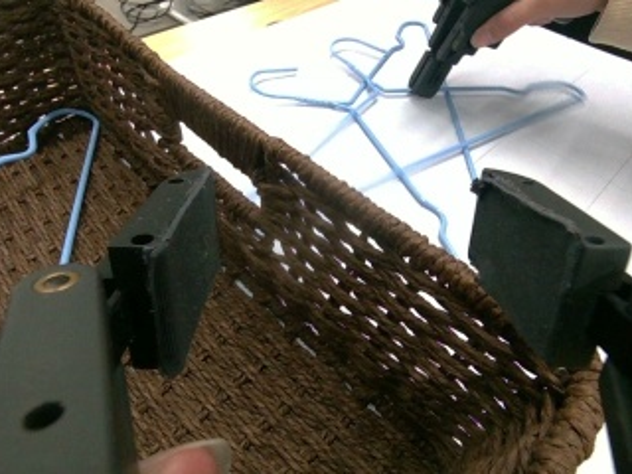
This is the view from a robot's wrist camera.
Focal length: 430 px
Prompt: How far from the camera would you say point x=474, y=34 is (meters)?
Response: Roughly 0.366 meters

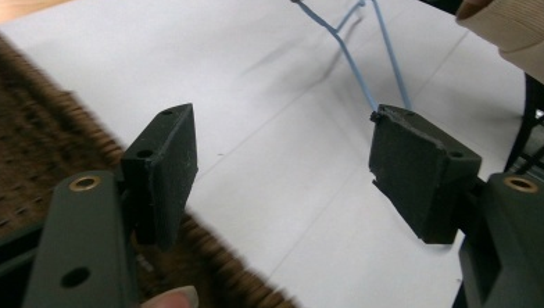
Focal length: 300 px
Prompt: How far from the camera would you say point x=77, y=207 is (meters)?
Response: Roughly 0.064 meters

